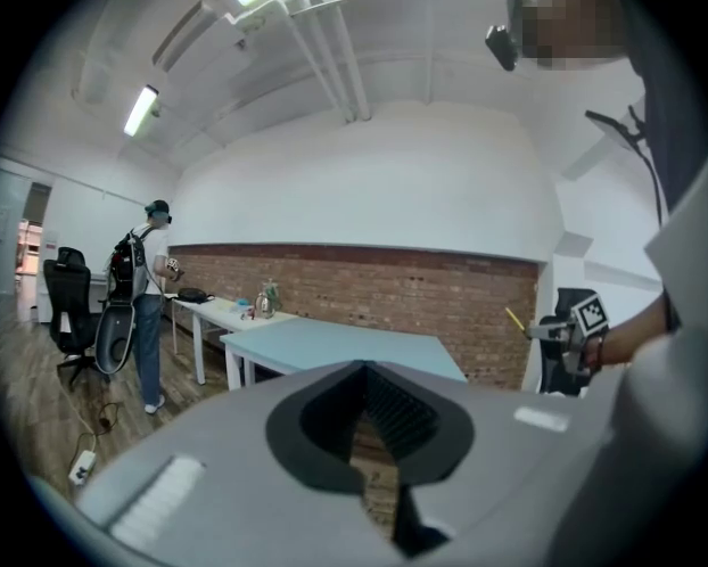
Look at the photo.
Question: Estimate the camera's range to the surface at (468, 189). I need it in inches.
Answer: about 42.0 inches

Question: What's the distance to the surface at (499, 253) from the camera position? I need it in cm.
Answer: about 100.8 centimetres

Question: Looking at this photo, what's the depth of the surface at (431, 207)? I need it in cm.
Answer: about 113.8 centimetres

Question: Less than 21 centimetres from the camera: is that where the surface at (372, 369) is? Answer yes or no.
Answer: yes

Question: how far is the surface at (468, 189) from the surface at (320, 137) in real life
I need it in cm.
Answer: about 147.9 centimetres

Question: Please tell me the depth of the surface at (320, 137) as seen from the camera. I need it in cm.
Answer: about 141.8 centimetres

